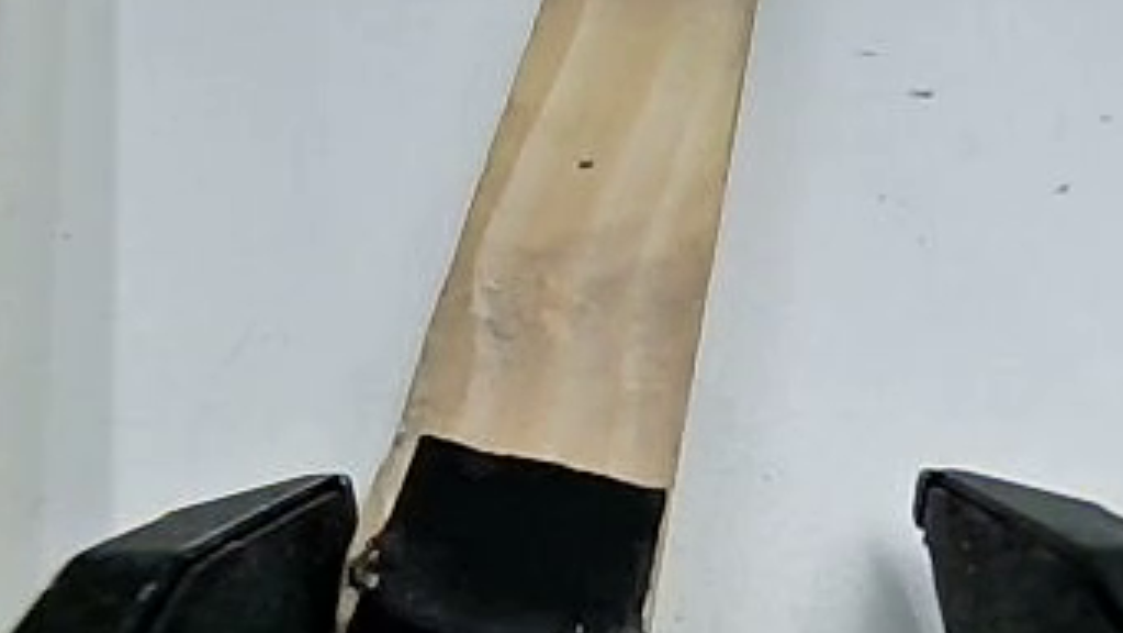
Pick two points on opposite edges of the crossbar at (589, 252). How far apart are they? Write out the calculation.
Real size ~ 2.7 cm
Edges: (464, 230), (711, 274)
Size in pixels = sqrt((711 - 464)**2 + (274 - 230)**2) = 251 px
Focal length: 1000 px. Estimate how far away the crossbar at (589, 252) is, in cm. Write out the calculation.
Depth = focal length * real size / size in pixels = 1000 * 2.7 / 251 = 10.8 cm
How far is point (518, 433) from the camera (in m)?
0.10
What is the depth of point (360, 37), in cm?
13.4
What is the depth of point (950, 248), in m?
0.12
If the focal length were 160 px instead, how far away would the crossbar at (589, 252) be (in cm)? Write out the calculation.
Depth = focal length * real size / size in pixels = 160 * 2.7 / 251 = 1.7 cm
